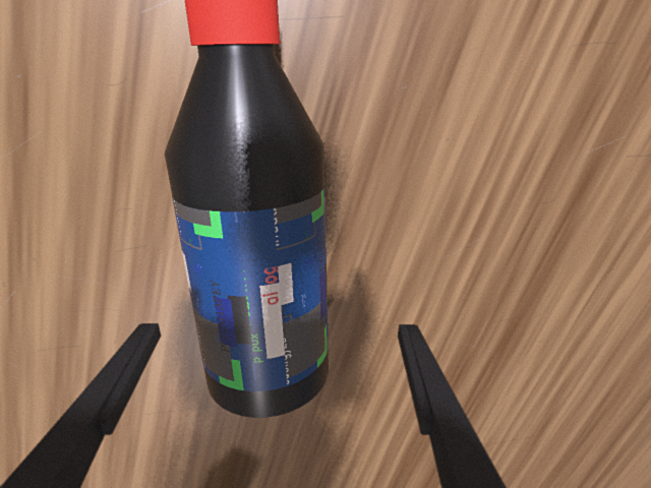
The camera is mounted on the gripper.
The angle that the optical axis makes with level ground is 64 deg.
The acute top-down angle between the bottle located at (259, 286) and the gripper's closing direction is 88 deg.
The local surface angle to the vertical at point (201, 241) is 54 deg.
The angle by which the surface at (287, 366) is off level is 19 deg.
